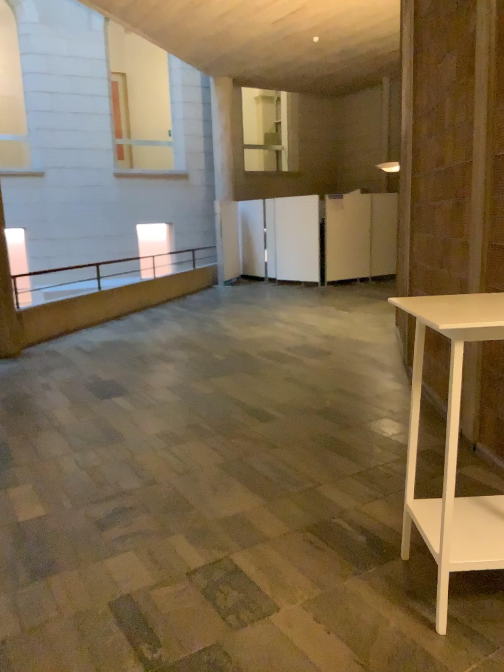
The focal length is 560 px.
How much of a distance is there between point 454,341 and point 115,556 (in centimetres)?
181

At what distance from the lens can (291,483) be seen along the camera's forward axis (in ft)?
10.7

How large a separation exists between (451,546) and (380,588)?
399 mm

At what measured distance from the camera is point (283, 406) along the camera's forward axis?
4551mm

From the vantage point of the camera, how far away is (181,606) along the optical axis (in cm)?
225

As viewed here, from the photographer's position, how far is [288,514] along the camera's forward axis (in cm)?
291

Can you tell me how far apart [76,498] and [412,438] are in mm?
1894

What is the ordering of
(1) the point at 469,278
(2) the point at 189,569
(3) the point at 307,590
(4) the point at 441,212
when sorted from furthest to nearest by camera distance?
1. (4) the point at 441,212
2. (1) the point at 469,278
3. (2) the point at 189,569
4. (3) the point at 307,590

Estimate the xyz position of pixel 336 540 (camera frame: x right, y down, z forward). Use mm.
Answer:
(402, 1001, 2656)

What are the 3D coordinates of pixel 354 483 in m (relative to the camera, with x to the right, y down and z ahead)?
(0.59, 0.88, 3.22)

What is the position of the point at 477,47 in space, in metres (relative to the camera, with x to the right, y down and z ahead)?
(1.30, -1.61, 3.22)

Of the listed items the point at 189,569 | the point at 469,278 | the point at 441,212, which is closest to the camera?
the point at 189,569

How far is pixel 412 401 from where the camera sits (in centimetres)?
236

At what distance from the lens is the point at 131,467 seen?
3.54 metres

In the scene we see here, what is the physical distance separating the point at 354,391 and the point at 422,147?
2.11 metres

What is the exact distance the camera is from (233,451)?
3.73 meters

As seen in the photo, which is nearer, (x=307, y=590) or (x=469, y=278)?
(x=307, y=590)

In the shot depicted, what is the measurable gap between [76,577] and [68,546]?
27cm

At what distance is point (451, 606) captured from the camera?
7.21ft

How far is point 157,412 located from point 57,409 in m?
0.86

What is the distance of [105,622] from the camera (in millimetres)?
2184

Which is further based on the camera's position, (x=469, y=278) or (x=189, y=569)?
(x=469, y=278)
